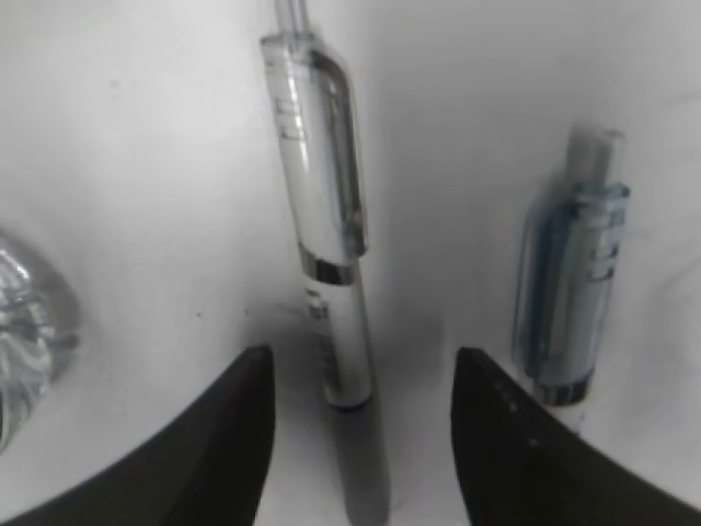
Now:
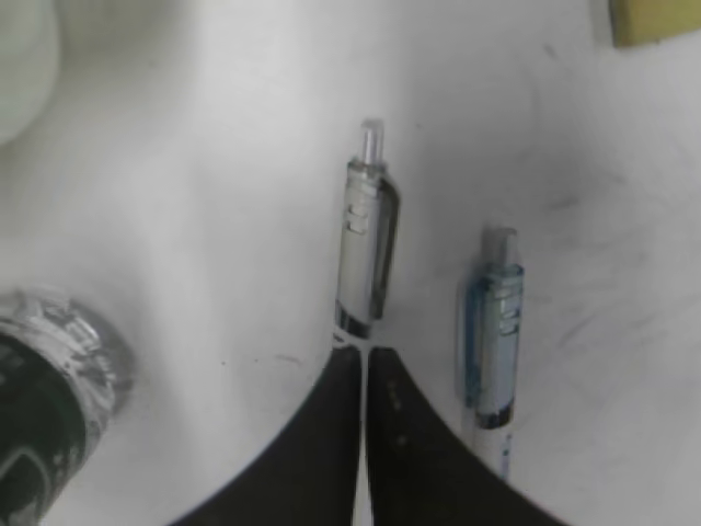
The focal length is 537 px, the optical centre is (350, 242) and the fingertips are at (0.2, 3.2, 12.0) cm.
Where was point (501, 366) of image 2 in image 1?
[583, 324]
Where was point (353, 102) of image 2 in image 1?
out of view
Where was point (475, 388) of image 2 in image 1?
[541, 353]
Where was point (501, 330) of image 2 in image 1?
[589, 274]
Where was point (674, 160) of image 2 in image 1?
out of view
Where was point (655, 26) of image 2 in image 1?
out of view
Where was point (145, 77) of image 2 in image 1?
out of view
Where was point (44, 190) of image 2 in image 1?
out of view
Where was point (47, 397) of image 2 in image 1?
out of view
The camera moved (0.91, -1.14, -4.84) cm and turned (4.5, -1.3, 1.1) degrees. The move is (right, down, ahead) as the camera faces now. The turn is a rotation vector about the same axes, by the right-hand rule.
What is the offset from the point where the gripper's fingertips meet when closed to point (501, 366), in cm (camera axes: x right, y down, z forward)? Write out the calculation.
Same point in image 1: (583, 324)
Lens distortion: small
With the camera's turn undone = (583, 324) rotated by (-4.5, 1.3, -1.1) degrees = (603, 364)
Disparity in x = 603 − 501 = 102 px
Pixels from centre = 603 − 350 = 253 px
Depth = (focal length × move right − pixels from centre × move ahead) ÷ disparity = (537 × 0.91 − 253 × (-4.84)) ÷ 102 = (488.67 − (-1224.52)) ÷ 102 = 1713.19 ÷ 102 = 16.8 cm
Right of the camera = (x − centre x) × depth ÷ focal length = (501 − 350) × 16.8 ÷ 537 = 4.7 cm
Down from the camera = (y − centre y) × depth ÷ focal length = (366 − 242) × 16.8 ÷ 537 = 3.9 cm
From the fingertips = (right, down, depth) − fingertips = (4.7, 3.9, 16.8) − (0.2, 3.2, 12.0) = (4.5, 0.7, 4.8) cm
Is that point where the fingertips would close? no
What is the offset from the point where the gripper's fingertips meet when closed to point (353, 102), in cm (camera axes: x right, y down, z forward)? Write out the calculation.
Same point in image 1: out of view, so can't triangulate
Depth ≈ 15.3 cm
Right of the camera = (x − centre x) × depth ÷ focal length = (353 − 350) × 15.3 ÷ 537 = 0.1 cm
Down from the camera = (y − centre y) × depth ÷ focal length = (102 − 242) × 15.3 ÷ 537 = -4.0 cm
From the fingertips = (right, down, depth) − fingertips = (0.1, -4.0, 15.3) − (0.2, 3.2, 12.0) = (-0.1, -7.2, 3.3) cm
Is that point where the fingertips would close? no
